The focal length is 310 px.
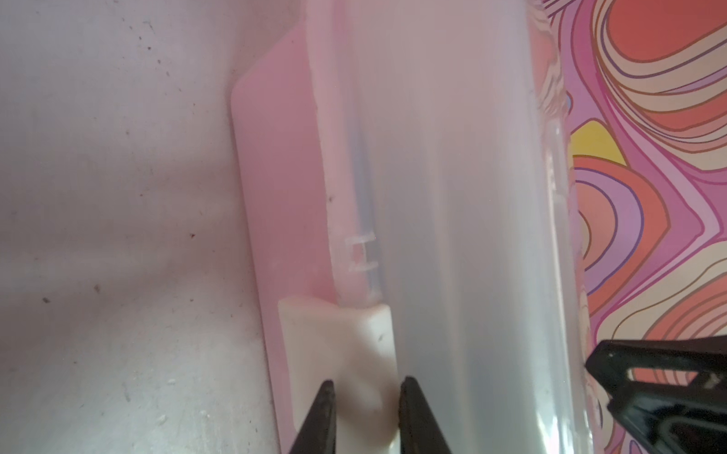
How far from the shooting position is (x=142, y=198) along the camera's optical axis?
12.0 centimetres

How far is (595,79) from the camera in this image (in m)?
0.555

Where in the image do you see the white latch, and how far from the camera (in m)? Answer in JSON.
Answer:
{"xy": [340, 336], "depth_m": 0.090}

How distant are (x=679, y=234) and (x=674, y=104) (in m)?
0.202

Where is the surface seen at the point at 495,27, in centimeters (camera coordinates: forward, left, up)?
(7.1, -3.1, 4.4)

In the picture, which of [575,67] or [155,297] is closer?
[155,297]

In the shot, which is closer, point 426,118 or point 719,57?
point 426,118

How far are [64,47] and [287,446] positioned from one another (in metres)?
0.181

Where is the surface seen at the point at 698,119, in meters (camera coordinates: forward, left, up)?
(0.482, -0.532, 0.160)

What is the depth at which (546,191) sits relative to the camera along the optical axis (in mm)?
79

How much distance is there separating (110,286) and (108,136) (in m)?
0.051

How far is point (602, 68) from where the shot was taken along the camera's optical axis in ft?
1.798

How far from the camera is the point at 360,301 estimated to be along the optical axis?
90 mm

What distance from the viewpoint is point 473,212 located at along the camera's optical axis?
77 millimetres

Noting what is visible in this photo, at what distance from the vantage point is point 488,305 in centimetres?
7.7

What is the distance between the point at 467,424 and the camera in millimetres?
83

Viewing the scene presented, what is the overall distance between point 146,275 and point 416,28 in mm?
124

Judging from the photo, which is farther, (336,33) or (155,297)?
(155,297)
